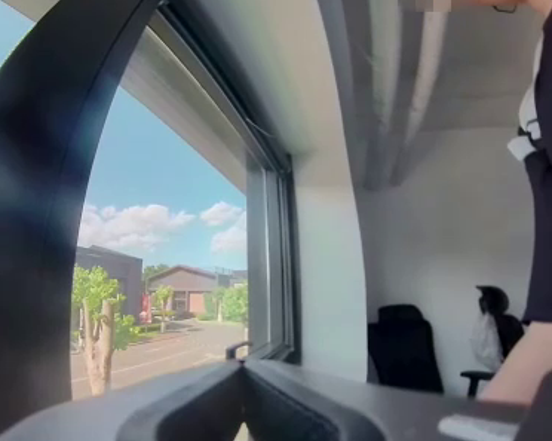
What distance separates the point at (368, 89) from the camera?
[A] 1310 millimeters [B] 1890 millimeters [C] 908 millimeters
C
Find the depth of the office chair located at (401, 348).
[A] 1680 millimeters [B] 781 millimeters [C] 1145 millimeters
C
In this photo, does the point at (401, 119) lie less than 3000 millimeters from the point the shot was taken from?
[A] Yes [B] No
A
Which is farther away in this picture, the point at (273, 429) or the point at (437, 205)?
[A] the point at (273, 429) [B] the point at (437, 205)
B
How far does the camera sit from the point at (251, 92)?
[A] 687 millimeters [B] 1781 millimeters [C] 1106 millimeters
A
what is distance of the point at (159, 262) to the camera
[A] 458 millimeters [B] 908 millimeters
A
